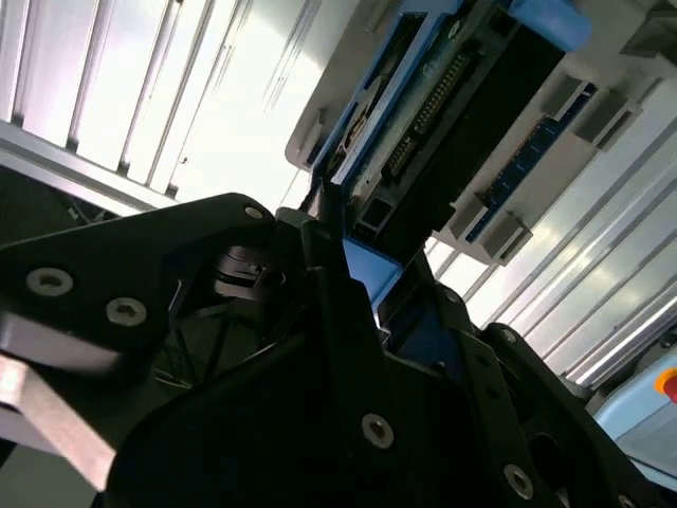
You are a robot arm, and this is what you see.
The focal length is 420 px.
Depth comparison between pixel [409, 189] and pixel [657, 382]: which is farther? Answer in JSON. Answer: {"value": "pixel [657, 382]"}
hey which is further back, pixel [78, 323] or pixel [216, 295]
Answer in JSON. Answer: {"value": "pixel [216, 295]"}
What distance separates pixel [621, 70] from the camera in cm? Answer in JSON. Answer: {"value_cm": 29.3}
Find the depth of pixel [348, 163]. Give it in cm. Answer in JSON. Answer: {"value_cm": 15.7}
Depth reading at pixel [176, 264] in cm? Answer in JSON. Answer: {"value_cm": 8.6}
